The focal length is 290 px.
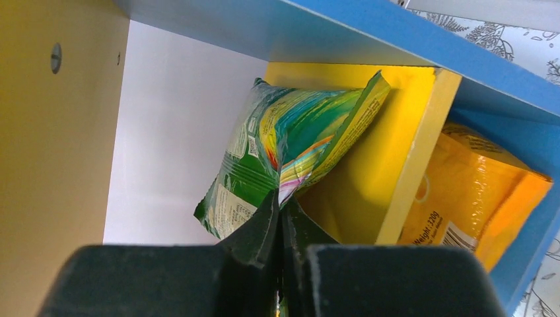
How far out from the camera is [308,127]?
0.412ft

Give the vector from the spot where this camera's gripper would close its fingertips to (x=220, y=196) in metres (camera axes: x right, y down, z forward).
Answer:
(-0.038, 0.003, 0.029)

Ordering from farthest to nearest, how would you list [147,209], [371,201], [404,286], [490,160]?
1. [147,209]
2. [490,160]
3. [371,201]
4. [404,286]

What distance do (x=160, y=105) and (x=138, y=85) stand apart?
0.036 metres

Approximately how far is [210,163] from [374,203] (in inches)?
14.50

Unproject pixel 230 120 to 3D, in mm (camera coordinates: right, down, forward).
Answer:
(-78, -62, 429)

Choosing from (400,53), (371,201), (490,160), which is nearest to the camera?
(400,53)

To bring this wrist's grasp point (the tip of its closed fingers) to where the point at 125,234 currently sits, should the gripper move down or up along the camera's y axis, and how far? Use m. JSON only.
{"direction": "down", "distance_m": 0.104}

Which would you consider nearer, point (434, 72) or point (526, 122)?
point (434, 72)

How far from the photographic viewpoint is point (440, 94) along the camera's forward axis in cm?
10.4

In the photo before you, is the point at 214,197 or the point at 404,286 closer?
the point at 404,286

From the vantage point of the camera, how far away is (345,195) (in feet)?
0.444

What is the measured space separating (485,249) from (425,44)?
0.132 m

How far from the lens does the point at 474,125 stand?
0.215m

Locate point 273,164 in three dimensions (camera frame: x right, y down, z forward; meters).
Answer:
(-0.005, 0.001, 0.140)

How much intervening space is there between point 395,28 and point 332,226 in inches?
3.61

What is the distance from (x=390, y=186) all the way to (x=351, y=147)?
2.8 centimetres

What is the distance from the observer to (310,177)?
118 millimetres

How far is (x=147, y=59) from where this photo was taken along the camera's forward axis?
1.172ft

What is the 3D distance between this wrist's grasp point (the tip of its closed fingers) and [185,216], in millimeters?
392

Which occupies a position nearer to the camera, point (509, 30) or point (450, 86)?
point (450, 86)

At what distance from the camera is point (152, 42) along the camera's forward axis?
0.350 m

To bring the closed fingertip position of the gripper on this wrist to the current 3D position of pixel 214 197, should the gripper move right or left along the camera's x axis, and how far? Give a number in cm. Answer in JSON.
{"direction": "left", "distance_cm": 4.4}

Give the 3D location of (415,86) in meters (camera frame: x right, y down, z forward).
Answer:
(0.051, -0.029, 0.108)

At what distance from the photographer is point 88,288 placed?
0.101 feet

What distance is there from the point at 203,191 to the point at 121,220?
0.460 ft

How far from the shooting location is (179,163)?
1.443 feet
